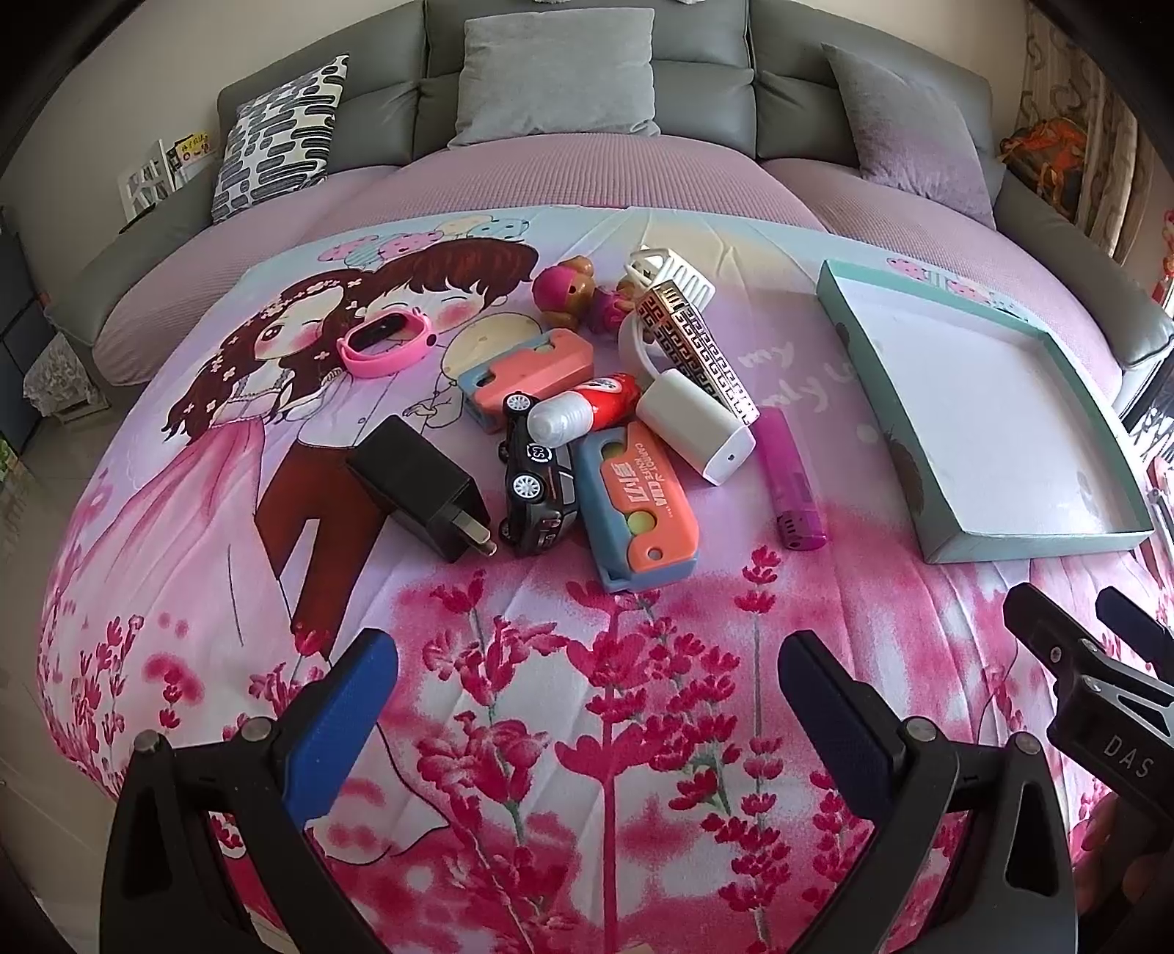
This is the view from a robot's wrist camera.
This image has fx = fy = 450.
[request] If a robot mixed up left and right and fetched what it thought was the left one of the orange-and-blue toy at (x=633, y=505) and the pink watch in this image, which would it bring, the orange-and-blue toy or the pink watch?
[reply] the orange-and-blue toy
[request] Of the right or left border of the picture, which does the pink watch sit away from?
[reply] right
